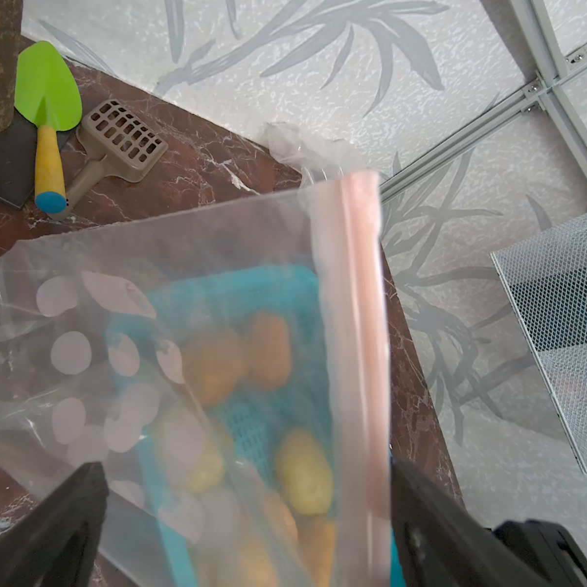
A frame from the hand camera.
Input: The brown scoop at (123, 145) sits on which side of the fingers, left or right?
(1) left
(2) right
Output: (1) left
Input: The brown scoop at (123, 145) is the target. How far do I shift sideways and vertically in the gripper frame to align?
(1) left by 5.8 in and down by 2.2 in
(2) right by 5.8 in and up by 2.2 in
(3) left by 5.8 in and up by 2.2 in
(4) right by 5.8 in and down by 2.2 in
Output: (3) left by 5.8 in and up by 2.2 in
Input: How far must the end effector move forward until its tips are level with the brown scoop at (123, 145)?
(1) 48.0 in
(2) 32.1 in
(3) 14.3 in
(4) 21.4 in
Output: (3) 14.3 in
